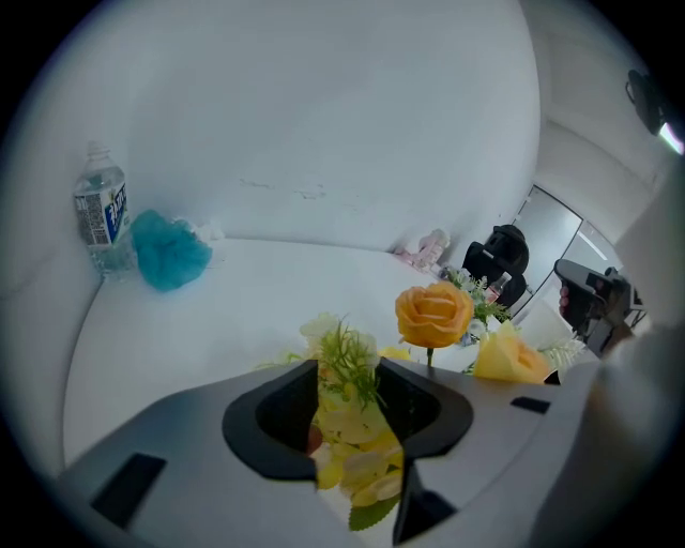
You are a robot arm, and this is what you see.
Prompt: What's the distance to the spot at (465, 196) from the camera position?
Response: 0.68 m

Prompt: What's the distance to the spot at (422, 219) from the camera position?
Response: 0.63 m

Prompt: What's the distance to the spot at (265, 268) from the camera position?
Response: 0.28 m

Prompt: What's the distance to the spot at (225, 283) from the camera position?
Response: 0.22 m

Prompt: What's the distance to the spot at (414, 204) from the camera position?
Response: 0.54 m

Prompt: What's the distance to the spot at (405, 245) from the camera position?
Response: 0.69 m

